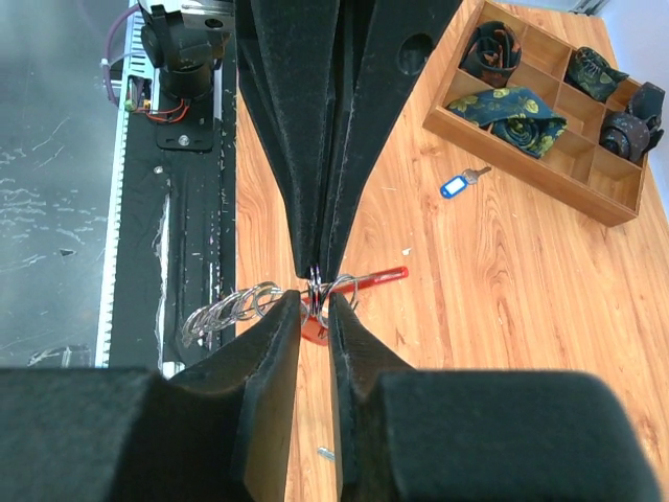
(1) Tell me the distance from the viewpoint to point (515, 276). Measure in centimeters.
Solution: 58
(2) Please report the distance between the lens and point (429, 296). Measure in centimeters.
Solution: 54
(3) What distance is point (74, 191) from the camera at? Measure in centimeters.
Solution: 48
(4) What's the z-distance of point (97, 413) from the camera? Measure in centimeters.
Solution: 3
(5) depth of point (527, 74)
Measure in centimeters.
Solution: 65
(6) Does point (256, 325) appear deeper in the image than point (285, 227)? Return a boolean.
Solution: false
